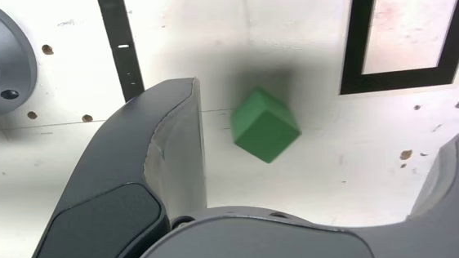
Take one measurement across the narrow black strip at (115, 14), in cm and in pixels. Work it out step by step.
Physical span ≈ 1.9 cm
Edges: (103, 18), (127, 12)
Apparent span = √((127 − 103)² + (18 − 12)²) = 25 px
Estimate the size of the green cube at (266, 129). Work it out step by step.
Physical span ≈ 5.4 cm
Edges: (240, 105), (285, 147)
Apparent span = √((285 − 240)² + (147 − 105)²) = 62 px
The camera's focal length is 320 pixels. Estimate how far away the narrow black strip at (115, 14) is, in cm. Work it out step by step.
Distance = focal length × physical span / apparent span = 320 × 1.9 / 25 = 24.3 cm
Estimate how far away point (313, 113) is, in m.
0.291
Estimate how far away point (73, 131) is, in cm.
30.2
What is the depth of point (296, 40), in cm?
25.5
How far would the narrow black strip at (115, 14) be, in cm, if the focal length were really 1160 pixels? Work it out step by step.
Distance = focal length × physical span / apparent span = 1160 × 1.9 / 25 = 88.2 cm
